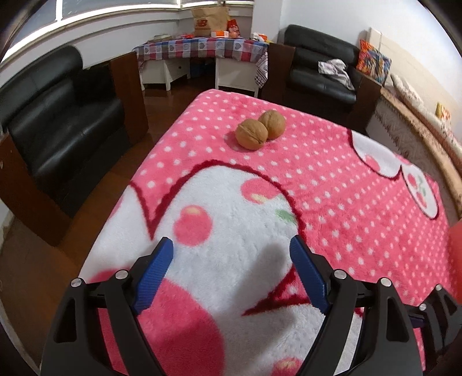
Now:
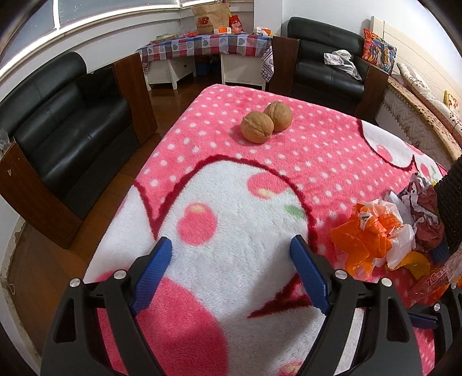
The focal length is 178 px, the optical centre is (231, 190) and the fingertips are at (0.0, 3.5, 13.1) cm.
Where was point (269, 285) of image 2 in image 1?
[262, 285]
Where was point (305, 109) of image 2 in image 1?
[298, 118]
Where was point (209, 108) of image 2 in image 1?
[205, 113]
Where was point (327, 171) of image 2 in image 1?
[317, 178]
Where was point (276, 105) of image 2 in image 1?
[271, 113]
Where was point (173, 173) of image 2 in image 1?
[170, 175]
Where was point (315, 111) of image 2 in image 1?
[308, 120]
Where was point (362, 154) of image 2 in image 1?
[351, 163]
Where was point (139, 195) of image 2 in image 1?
[136, 196]
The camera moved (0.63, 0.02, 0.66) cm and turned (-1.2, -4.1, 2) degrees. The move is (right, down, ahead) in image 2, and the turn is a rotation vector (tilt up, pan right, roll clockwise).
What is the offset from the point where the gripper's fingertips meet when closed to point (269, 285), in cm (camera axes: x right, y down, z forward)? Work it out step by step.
Same point in image 1: (262, 285)
Lens distortion: too large to triangulate
Depth by eye ≈ 10.3 cm
Right of the camera ≈ 2.5 cm
Down from the camera ≈ 6.2 cm
From the fingertips = (right, down, depth) − fingertips = (2.5, 6.2, 10.3) − (0.0, 3.5, 13.1) = (2.5, 2.7, -2.8) cm
If I closed now, would that point be between the fingertips? no
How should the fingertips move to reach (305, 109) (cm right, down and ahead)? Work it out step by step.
Same point in image 1: (298, 118)
Lens distortion: too large to triangulate
Depth by eye ≈ 22.4 cm
Right of the camera ≈ 10.7 cm
Down from the camera ≈ -11.8 cm
From the fingertips = (right, down, depth) − fingertips = (10.7, -11.8, 22.4) − (0.0, 3.5, 13.1) = (10.7, -15.3, 9.3) cm
If I closed now, would that point be between the fingertips? no
